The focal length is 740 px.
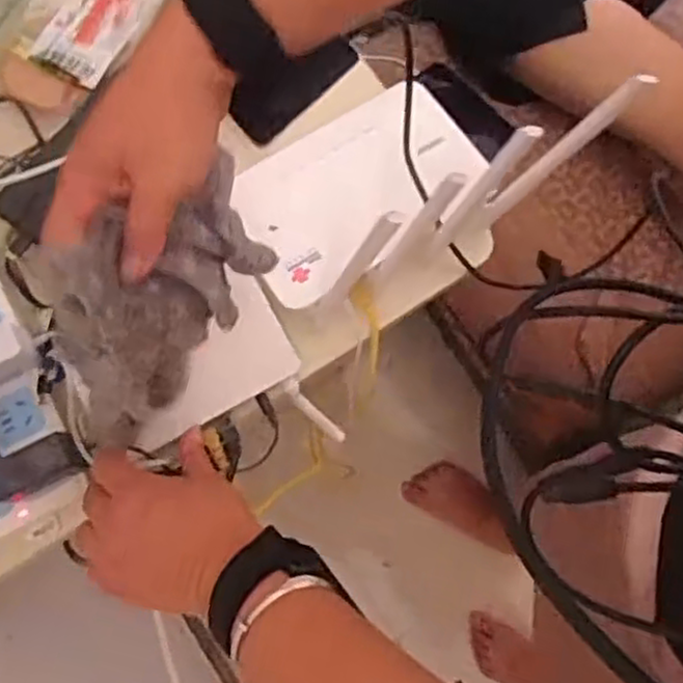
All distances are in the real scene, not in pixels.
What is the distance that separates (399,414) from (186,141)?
125.8 centimetres

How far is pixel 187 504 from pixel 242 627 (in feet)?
0.259

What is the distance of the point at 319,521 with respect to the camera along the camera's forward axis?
4.922 feet

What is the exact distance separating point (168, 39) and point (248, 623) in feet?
0.934

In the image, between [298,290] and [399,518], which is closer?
[298,290]

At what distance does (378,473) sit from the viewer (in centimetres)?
152.3

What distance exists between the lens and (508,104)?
1.012 m

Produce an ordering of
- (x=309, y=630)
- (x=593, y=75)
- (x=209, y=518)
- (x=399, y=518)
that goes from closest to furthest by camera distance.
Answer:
(x=309, y=630)
(x=209, y=518)
(x=593, y=75)
(x=399, y=518)

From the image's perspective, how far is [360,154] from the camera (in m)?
0.588

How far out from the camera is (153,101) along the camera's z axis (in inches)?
12.84

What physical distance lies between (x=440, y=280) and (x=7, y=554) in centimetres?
37.8

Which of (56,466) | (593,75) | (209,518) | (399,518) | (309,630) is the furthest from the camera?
(399,518)

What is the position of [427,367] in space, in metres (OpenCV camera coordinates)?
(0.176, 0.054, 1.563)

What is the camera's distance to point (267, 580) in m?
0.401

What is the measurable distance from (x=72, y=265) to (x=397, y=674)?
0.239 meters

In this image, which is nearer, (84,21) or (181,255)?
(181,255)

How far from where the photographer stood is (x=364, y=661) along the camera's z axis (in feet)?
1.168

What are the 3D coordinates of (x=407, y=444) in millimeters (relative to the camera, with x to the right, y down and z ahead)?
(133, 210, 1551)

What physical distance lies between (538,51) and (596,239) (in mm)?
249

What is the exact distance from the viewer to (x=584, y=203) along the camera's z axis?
3.191 ft

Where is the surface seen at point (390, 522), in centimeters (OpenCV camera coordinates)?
(9.6, 35.7, 150.6)

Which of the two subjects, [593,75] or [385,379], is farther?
[385,379]

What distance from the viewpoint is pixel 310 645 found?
368mm
